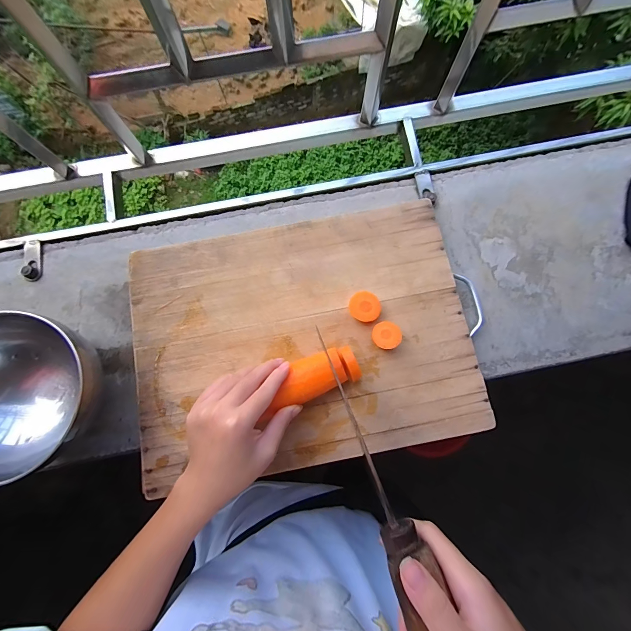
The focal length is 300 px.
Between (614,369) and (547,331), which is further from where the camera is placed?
(614,369)

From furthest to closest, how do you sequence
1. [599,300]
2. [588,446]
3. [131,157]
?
[588,446]
[131,157]
[599,300]

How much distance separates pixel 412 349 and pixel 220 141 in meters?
0.389

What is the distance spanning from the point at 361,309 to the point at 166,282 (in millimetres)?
234

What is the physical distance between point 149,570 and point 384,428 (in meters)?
0.242

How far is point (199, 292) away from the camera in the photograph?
355 millimetres

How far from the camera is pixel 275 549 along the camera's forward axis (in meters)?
0.341

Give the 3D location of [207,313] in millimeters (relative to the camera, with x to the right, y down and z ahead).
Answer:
(-127, -2, 349)

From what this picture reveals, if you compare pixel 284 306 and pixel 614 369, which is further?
pixel 614 369

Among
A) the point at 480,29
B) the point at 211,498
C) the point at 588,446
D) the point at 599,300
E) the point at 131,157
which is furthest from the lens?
the point at 588,446

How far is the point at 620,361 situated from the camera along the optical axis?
4.493 ft

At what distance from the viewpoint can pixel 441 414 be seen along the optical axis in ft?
1.048

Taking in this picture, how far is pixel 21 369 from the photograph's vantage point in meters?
0.328

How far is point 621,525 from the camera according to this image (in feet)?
4.034

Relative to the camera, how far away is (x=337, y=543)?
0.350 metres

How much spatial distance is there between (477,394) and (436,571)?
184 millimetres

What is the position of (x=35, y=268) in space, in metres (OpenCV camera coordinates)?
(-0.361, -0.060, 0.382)

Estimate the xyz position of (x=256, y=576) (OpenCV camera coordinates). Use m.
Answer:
(-0.058, 0.256, 0.290)

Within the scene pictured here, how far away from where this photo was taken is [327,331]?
33.9cm

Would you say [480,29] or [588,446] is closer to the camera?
[480,29]

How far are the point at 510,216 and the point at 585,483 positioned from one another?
1570mm

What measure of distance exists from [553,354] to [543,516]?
1.452 m

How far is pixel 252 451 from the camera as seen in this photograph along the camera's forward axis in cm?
24.6
